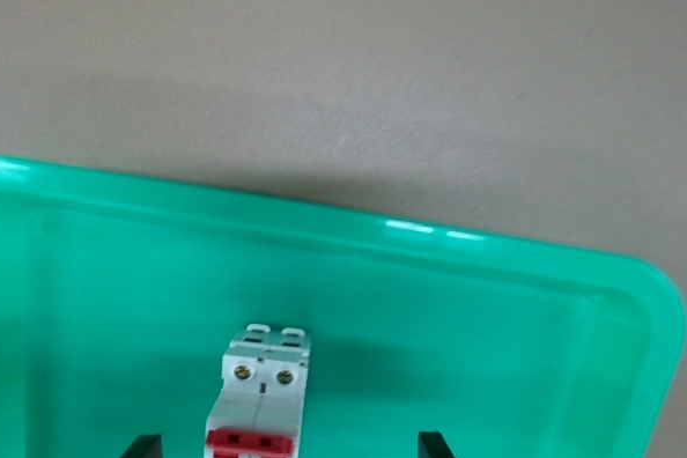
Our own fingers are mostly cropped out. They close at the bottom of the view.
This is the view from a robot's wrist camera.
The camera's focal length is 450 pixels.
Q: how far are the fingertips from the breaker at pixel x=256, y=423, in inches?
It measures 0.6 in.
